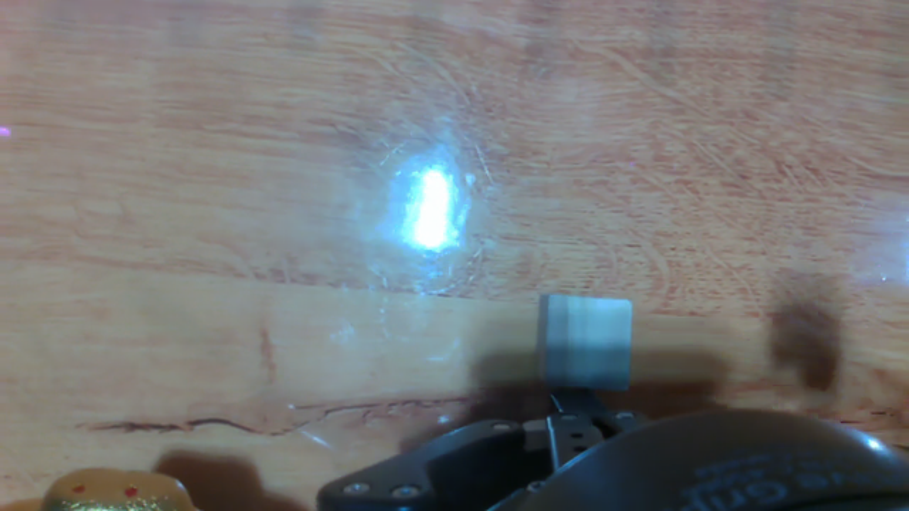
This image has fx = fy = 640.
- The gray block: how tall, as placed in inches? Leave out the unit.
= 0.9
